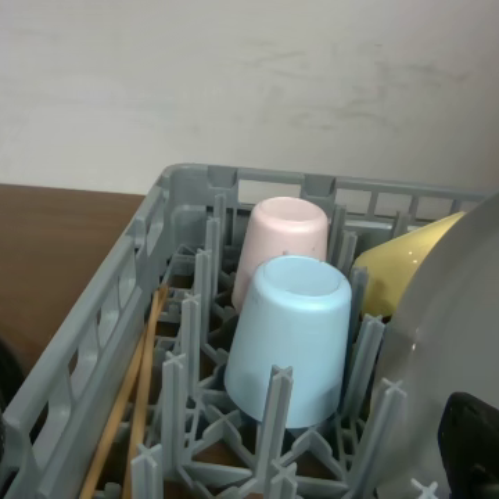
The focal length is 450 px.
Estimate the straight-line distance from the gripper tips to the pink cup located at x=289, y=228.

23.7 cm.

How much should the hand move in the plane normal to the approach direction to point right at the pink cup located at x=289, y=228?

5.1 cm right / 4.9 cm down.

